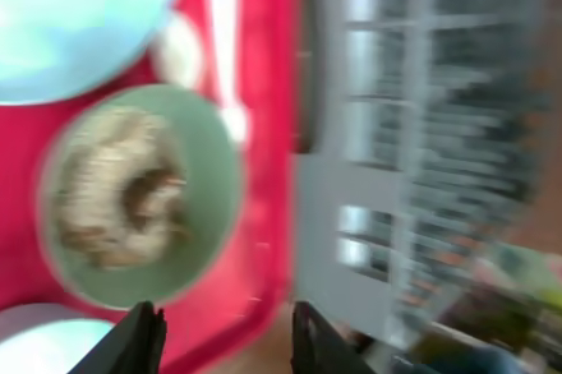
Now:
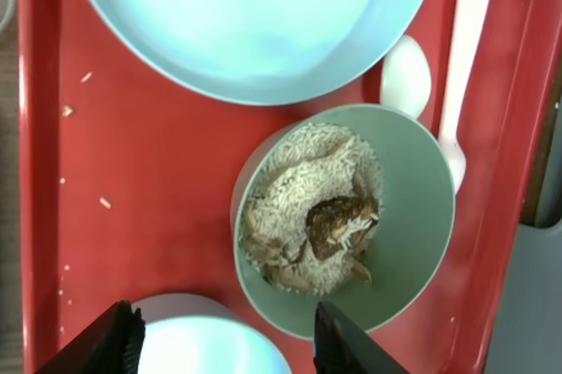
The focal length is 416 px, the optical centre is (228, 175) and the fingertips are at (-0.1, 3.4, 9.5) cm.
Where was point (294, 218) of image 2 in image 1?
[109, 203]
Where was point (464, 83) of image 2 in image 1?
[231, 47]
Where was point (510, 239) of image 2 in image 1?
[287, 171]
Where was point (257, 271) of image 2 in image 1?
[84, 261]
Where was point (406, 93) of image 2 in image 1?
[183, 65]
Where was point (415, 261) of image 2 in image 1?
[222, 210]
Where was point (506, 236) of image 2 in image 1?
[284, 169]
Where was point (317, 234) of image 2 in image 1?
[133, 211]
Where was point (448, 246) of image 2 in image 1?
[247, 187]
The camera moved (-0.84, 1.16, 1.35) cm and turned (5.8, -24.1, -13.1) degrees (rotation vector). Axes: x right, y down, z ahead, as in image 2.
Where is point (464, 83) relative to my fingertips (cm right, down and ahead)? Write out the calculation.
In image 1: (231, 47)
Lens distortion: small, but the parallax is too slight for a reliable depth
Estimated depth ≈ 24.8 cm
Right of the camera ≈ 14.2 cm
Down from the camera ≈ -5.6 cm
From the fingertips = (right, down, depth) - fingertips = (14.2, -5.6, 24.8) - (-0.1, 3.4, 9.5) = (14.3, -9.0, 15.3) cm
Between the fingers? no
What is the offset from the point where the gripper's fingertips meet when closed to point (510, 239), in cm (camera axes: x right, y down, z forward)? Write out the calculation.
In image 1: (287, 171)
Lens distortion: small, but the parallax is too slight for a reliable depth
Estimated depth ≈ 27.6 cm
Right of the camera ≈ 19.0 cm
Down from the camera ≈ 4.3 cm
From the fingertips = (right, down, depth) - fingertips = (19.0, 4.3, 27.6) - (-0.1, 3.4, 9.5) = (19.1, 0.9, 18.1) cm
Between the fingers? no
